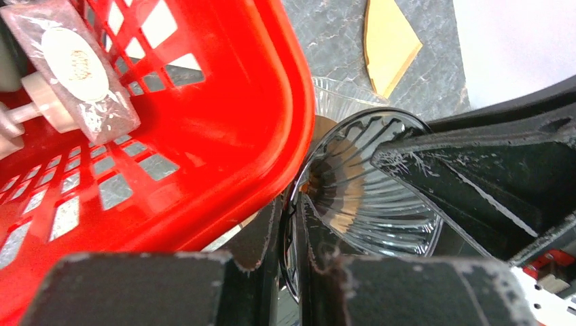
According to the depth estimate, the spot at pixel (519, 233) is 124 mm from the camera.
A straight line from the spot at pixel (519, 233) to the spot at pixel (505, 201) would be 14 mm long.
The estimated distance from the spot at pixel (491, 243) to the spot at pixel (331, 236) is 91 mm.
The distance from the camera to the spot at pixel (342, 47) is 365 mm.
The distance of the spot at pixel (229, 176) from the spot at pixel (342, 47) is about 336 mm.
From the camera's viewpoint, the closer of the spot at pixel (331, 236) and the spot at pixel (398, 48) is the spot at pixel (331, 236).
